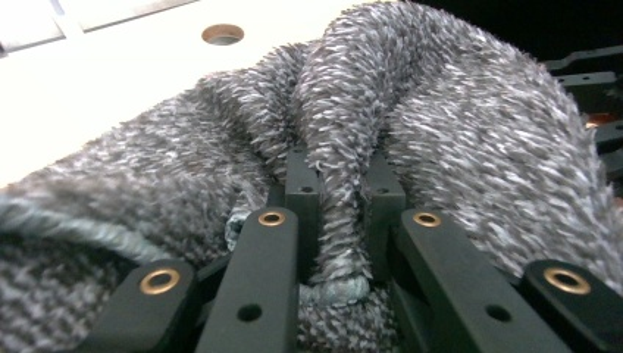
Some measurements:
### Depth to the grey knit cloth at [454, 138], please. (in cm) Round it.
11 centimeters

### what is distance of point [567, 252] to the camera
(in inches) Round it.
3 inches

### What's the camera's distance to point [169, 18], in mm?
381 millimeters

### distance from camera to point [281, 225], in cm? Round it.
8 centimeters

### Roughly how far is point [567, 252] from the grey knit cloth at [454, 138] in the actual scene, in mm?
44 millimeters

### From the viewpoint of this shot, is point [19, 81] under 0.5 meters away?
yep

